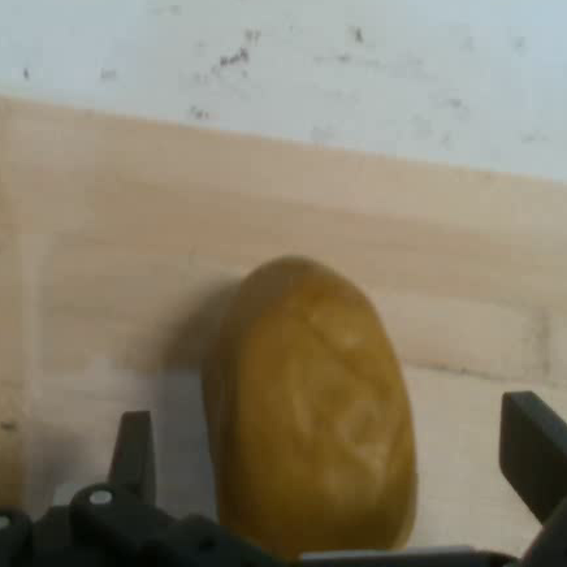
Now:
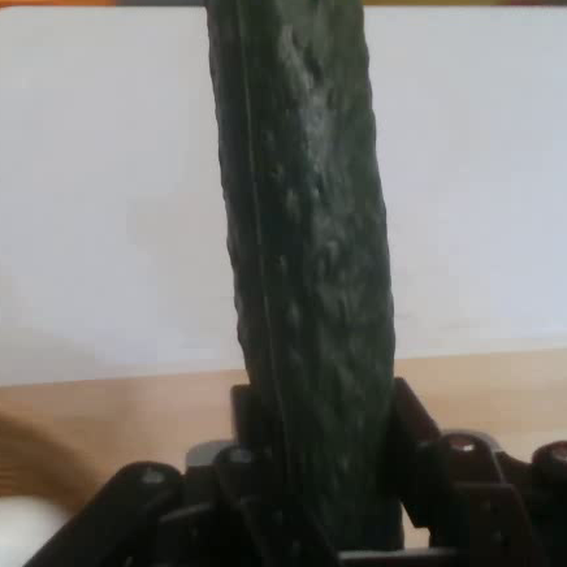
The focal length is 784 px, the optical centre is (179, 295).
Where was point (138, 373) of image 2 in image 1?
[2, 106]
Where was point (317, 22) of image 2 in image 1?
out of view
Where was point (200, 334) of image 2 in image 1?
[122, 67]
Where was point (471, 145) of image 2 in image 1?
out of view
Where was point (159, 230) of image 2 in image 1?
out of view
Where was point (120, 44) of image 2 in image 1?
out of view
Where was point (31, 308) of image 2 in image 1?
out of view
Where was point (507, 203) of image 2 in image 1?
out of view
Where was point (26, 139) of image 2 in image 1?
out of view
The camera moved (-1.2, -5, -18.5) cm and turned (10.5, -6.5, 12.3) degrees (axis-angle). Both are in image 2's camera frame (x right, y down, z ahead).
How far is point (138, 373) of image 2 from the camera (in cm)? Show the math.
Match in image 1: (2, 106)
Lens distortion: small
Without the rotation = (2, 106) rotated by (-10.5, 6.5, -12.3) degrees = (77, 285)
Disparity in y = 285 - 373 = -88 px
Pixels from centre = 285 - 295 = -10 px
Depth = (focal length * move down - pixels from centre * move ahead) / disparity = (784 * (-5) - (-10) * (-18.5)) / (-88) = (-3920 - 185) / (-88) = -4105 / (-88) = 46.6 cm
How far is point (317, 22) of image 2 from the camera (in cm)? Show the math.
Match in image 1: out of view, so can't triangulate
Depth ~ 14.1 cm
